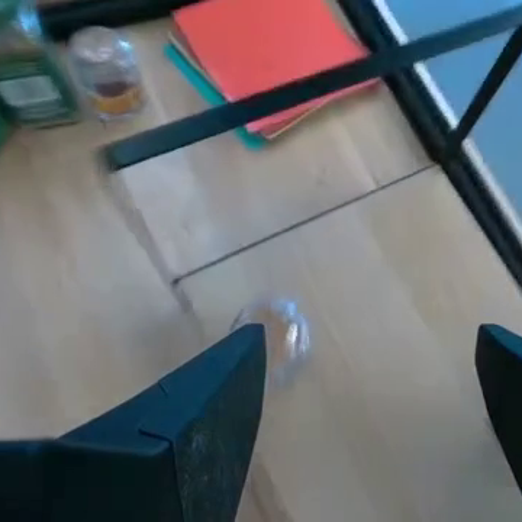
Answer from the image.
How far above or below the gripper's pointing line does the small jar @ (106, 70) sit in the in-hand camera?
That's 0.067 m up, gripper frame.
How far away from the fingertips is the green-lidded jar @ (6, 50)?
About 0.313 m from the green-lidded jar @ (6, 50).
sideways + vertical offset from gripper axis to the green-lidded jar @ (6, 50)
Move the gripper 0.210 m left and 0.078 m up.
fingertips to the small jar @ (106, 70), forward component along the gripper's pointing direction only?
0.259 m forward.
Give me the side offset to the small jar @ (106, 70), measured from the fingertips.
Approximately 0.168 m left.
